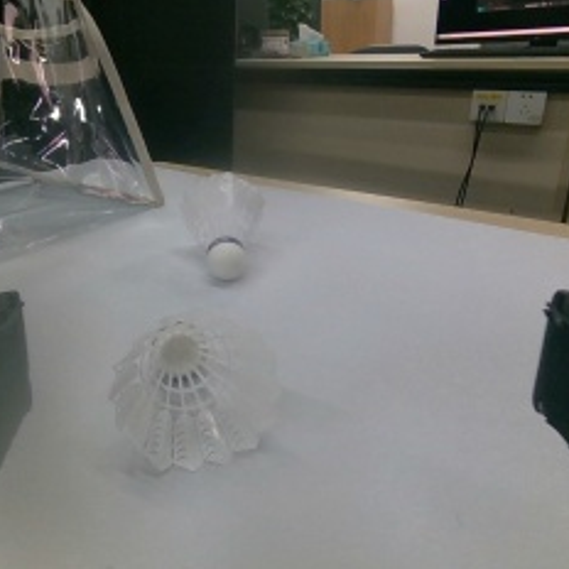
* **the white shuttlecock @ (194, 391) grasp width (centimetres):** 6.3
